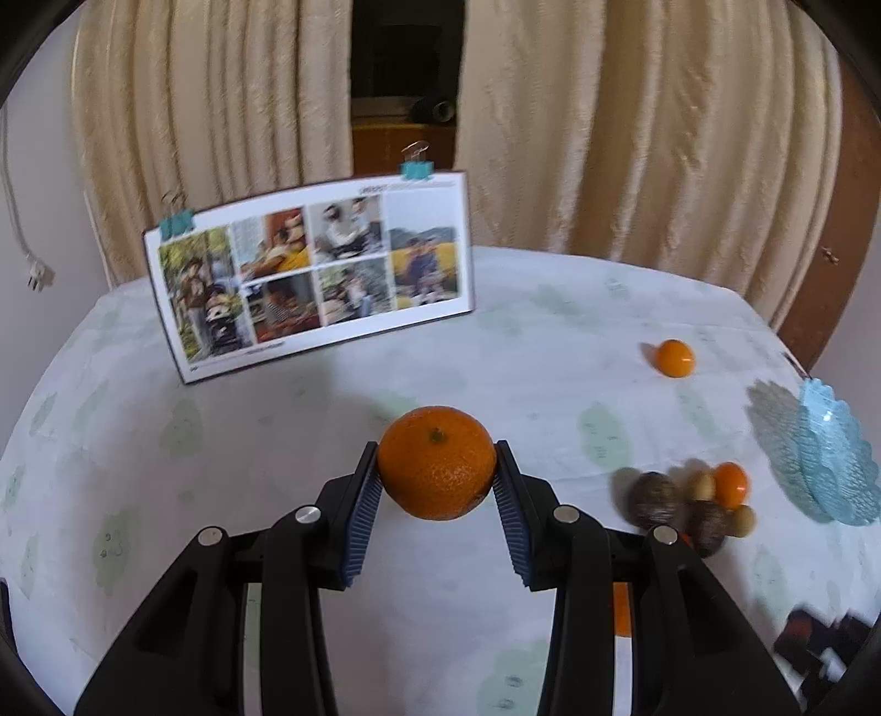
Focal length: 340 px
**Question:** Using only one horizontal arrow key, which one, right or left, walks a crosshair from the large orange at (435, 458) onto the small orange at (674, 359)?
**Answer:** right

**Question:** Reading the image from right to left, which do you come to first, the large orange at (435, 458) or the small orange at (674, 359)?
**Answer:** the small orange

